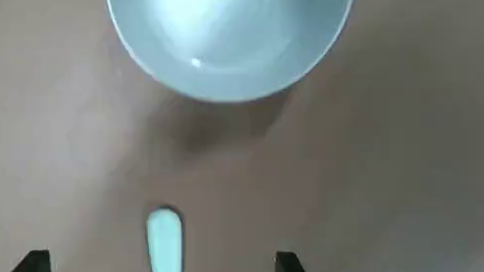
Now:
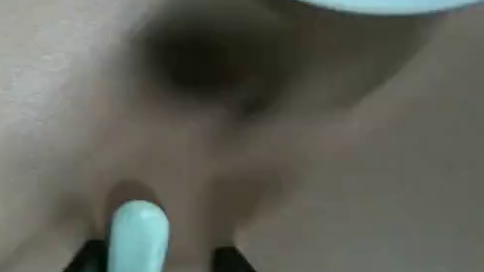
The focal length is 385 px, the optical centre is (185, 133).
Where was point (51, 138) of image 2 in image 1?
[100, 181]
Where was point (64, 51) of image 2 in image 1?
[99, 132]
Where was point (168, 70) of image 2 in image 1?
[157, 131]
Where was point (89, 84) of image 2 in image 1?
[115, 147]
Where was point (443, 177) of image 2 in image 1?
[321, 157]
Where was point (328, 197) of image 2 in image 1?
[262, 182]
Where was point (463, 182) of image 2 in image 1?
[333, 158]
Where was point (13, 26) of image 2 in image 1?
[68, 124]
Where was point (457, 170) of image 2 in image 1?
[328, 152]
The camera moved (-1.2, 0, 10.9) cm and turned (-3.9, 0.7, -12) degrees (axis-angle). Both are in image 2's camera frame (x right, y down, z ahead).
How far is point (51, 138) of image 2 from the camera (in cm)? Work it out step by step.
In image 1: (100, 181)
Lens distortion: small
With the camera's turn undone = (100, 181) rotated by (3.9, -0.7, 12) degrees = (90, 136)
Parallax in x = 90 - 51 = 39 px
Pixels from centre = 90 - 185 = -95 px
Depth = (focal length * move right - pixels from centre * move ahead) / parallax = (385 * (-1.2) - (-95) * 10.9) / 39 = (-462 - (-1035.5)) / 39 = 573.5 / 39 = 14.7 cm
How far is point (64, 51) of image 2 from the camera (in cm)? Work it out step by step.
In image 1: (99, 132)
Lens distortion: small
With the camera's turn undone = (99, 132) rotated by (3.9, -0.7, 12) degrees = (99, 87)
Parallax in y = 87 - 51 = 36 px
Pixels from centre = 87 - 133 = -46 px
Depth = (focal length * move down - pixels from centre * move ahead) / parallax = (385 * 0 - (-46) * 10.9) / 36 = (0 - (-501.4)) / 36 = 501.4 / 36 = 13.9 cm
